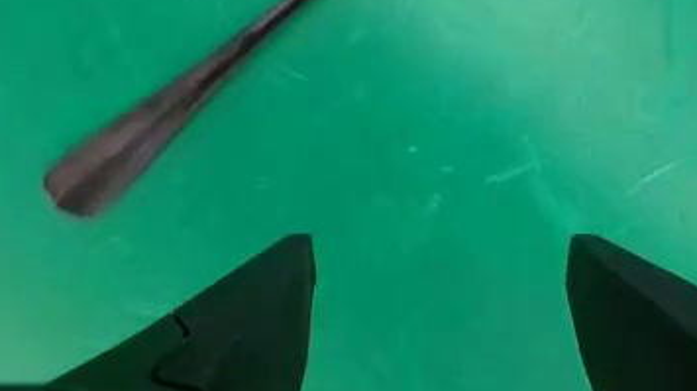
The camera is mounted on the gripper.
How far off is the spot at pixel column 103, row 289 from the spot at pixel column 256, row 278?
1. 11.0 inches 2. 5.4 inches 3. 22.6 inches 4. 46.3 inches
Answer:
2
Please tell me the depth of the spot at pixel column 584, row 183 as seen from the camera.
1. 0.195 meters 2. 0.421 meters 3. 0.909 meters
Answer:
1
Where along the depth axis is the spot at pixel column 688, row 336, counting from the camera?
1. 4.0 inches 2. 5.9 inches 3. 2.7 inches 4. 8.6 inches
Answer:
3
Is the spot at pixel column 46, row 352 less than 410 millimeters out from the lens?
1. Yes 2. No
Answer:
1
